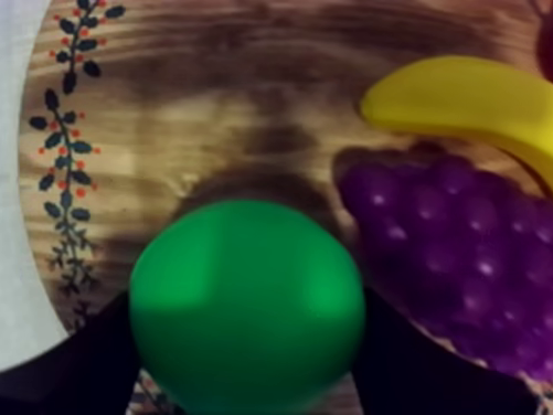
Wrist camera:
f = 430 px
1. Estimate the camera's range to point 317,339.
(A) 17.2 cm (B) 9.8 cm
(B) 9.8 cm
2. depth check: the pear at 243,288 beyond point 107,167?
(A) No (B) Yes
(A) No
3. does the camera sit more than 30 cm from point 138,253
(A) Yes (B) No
(B) No
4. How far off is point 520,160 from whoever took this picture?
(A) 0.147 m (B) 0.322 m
(A) 0.147 m
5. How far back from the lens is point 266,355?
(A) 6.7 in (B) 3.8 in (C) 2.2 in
(B) 3.8 in
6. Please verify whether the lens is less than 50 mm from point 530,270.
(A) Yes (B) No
(B) No
